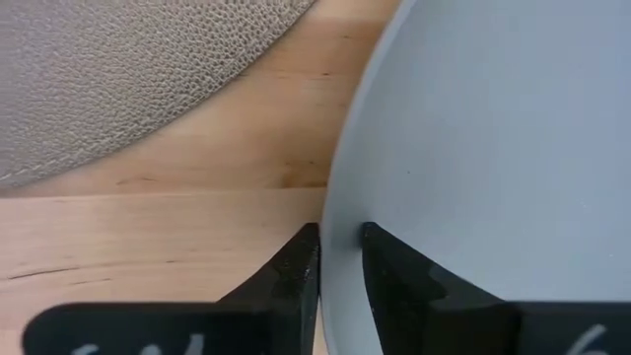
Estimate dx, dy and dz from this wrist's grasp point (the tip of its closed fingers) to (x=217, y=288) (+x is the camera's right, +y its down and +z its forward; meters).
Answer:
(-0.043, 0.019, 0.001)

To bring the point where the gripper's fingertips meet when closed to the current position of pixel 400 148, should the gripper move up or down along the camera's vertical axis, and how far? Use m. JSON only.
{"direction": "up", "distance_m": 0.028}

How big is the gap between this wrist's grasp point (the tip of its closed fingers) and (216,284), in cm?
4.7

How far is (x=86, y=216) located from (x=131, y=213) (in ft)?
0.042

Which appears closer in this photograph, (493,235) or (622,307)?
(622,307)

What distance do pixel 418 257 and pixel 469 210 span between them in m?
0.042

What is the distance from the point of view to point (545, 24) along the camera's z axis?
0.091 meters

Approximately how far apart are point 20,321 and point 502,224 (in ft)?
0.536

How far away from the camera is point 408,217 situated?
104 millimetres

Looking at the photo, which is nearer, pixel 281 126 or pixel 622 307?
pixel 622 307

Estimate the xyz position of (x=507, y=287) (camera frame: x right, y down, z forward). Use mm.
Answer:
(73, 40, 119)

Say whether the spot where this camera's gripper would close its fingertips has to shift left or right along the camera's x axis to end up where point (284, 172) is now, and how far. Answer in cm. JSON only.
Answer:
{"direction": "left", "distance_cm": 1.9}

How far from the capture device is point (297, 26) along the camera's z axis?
8.6 centimetres

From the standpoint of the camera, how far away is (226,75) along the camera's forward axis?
0.088 metres

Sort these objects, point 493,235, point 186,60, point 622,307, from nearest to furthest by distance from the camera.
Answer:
point 622,307
point 186,60
point 493,235

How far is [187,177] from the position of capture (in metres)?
0.095

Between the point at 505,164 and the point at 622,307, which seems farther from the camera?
the point at 505,164

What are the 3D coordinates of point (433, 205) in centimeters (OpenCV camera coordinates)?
(3.9, 0.9, 10.4)

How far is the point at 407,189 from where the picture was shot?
101 mm

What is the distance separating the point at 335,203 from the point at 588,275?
0.107m

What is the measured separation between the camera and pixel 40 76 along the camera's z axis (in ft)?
0.261

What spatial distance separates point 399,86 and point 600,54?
2.54 inches

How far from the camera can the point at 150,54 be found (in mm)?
83

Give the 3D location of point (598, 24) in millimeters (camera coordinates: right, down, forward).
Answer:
(86, -46, 95)

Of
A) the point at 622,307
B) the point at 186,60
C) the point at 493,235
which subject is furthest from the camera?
the point at 493,235

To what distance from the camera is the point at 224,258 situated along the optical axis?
0.107 meters

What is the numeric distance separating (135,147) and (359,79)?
67mm
